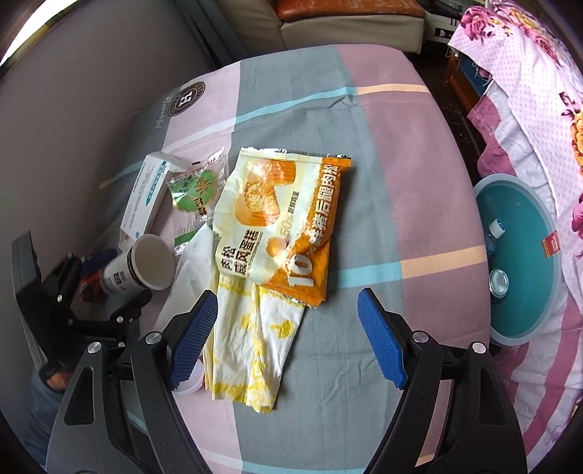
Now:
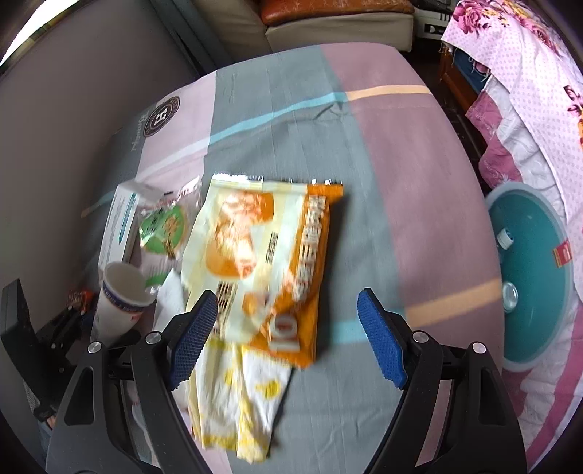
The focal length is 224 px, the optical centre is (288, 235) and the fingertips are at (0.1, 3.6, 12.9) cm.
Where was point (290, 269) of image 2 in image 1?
[308, 218]
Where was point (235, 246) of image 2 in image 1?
[262, 201]
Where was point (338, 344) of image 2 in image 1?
[345, 288]
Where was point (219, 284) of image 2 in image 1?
[246, 232]
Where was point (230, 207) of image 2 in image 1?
[258, 171]
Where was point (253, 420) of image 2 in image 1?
[266, 362]
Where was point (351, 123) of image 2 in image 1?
[359, 112]
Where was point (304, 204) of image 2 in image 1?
[320, 170]
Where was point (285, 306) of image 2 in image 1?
[303, 247]
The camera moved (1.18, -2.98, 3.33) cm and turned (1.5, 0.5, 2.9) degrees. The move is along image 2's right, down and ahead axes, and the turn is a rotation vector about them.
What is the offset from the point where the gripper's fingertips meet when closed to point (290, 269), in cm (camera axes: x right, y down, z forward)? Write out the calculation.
In image 1: (308, 218)
Lens distortion: small
With the camera's turn undone = (308, 218) rotated by (-1.5, -0.5, -2.9) degrees = (305, 223)
Disparity in y = 223 - 269 = -46 px
Pixels from centre = 223 - 235 = -12 px
Depth = (focal length × move down - pixels from centre × move ahead) / disparity = (224 × (-2.98) - (-12) × 3.33) / (-46) = (-667.52 - (-39.96)) / (-46) = -627.56 / (-46) = 13.6 cm
Right of the camera = (x - centre x) × depth / focal length = (290 - 288) × 13.6 / 224 = 0.1 cm
Down from the camera = (y - centre y) × depth / focal length = (269 - 235) × 13.6 / 224 = 2.1 cm
Offset = (right, down, depth) - fingertips = (0.1, 2.1, 13.6) - (0.1, 3.6, 12.9) = (0.0, -1.5, 0.7) cm
Is that point where the fingertips would close? maybe
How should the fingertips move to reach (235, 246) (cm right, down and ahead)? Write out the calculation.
In image 1: (262, 201)
Lens distortion: small
With the camera's turn undone = (262, 201) rotated by (-1.5, -0.5, -2.9) degrees = (259, 208)
Disparity in y = 208 - 246 = -38 px
Pixels from centre = 208 - 235 = -27 px
Depth = (focal length × move down - pixels from centre × move ahead) / disparity = (224 × (-2.98) - (-27) × 3.33) / (-38) = (-667.52 - (-89.91)) / (-38) = -577.61 / (-38) = 15.2 cm
Right of the camera = (x - centre x) × depth / focal length = (235 - 288) × 15.2 / 224 = -3.6 cm
Down from the camera = (y - centre y) × depth / focal length = (246 - 235) × 15.2 / 224 = 0.7 cm
Offset = (right, down, depth) - fingertips = (-3.6, 0.7, 15.2) - (0.1, 3.6, 12.9) = (-3.7, -2.9, 2.3) cm
Is that point where the fingertips would close? no
